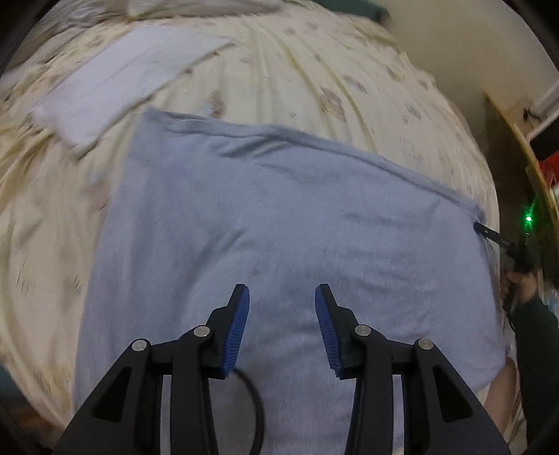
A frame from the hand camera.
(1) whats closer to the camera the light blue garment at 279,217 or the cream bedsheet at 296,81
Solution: The light blue garment is nearer the lens.
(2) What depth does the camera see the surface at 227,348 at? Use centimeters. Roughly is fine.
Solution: Looks like 7 cm.
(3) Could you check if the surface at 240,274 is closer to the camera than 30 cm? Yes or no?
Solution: Yes.
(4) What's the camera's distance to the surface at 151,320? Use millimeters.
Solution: Maybe 169 mm.
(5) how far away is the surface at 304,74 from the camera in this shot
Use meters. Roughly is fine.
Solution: Roughly 0.35 m from the viewpoint.
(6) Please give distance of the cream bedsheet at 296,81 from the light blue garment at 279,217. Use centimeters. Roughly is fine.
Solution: My estimate is 29 cm.
